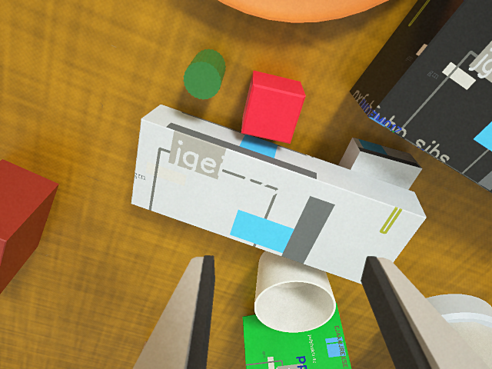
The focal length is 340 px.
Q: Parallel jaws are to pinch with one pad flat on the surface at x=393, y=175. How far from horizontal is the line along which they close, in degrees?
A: 90 deg
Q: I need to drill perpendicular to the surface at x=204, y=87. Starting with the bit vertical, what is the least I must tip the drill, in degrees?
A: 0 deg
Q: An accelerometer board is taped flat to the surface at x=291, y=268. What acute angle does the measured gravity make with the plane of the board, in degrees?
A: 4 deg
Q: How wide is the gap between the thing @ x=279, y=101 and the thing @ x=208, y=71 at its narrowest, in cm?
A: 1.4cm
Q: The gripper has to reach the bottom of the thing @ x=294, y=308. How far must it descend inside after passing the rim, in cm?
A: 3.6cm
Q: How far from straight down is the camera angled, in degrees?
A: 33 deg
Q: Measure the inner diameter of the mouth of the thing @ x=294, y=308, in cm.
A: 5.1cm
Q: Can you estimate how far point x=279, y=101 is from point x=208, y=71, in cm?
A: 3.5cm
